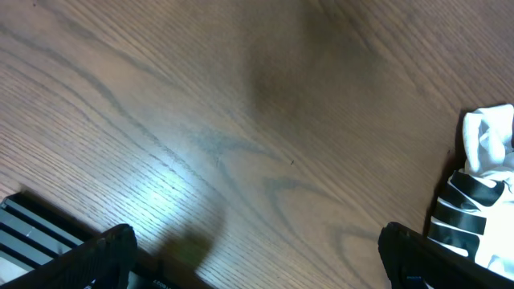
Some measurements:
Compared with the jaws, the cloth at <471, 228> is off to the right.
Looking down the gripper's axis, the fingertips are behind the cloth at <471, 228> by 18.6 centimeters.
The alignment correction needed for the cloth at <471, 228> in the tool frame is 28.0 centimeters to the right and 17.5 centimeters down.
